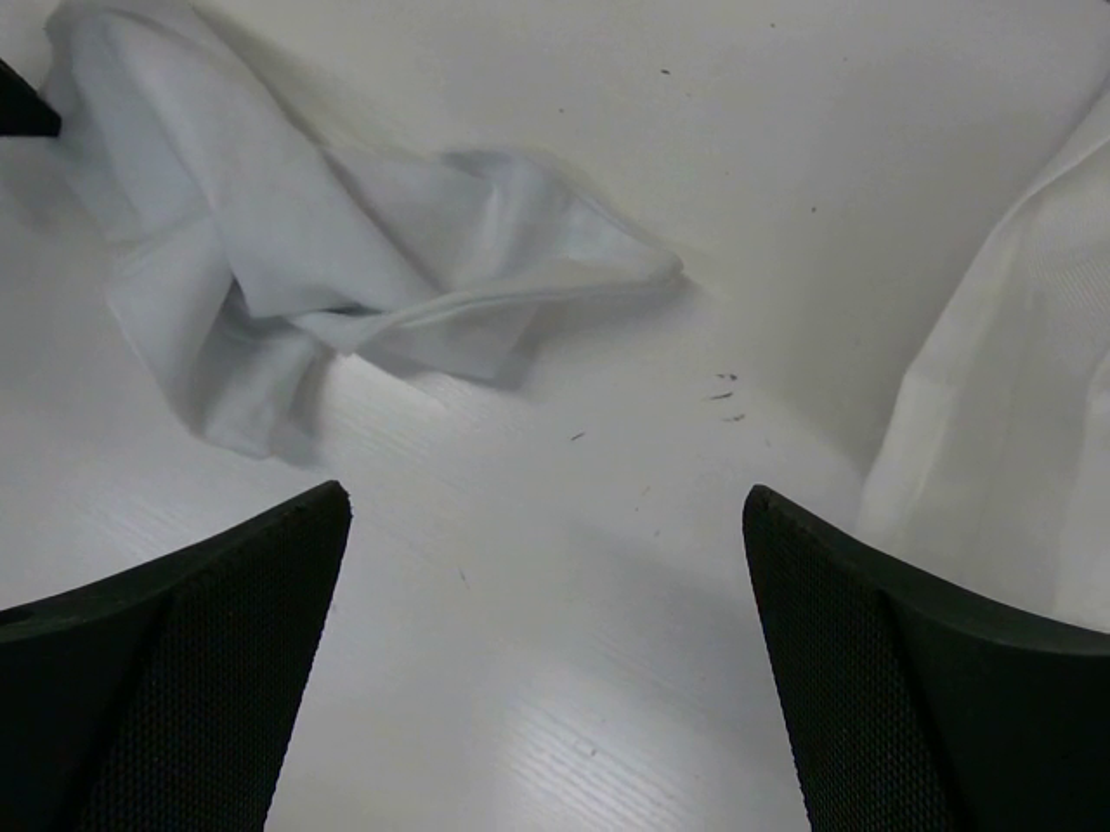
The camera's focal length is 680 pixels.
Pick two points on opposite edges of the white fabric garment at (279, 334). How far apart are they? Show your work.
Actual size ~ 17.1 cm
Edge pixels: (230, 446), (361, 153)
Size in the image = sqrt((361 - 230)**2 + (446 - 153)**2) = 321 px
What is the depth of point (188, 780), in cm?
8.8
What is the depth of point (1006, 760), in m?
0.061
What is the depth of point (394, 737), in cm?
36.2
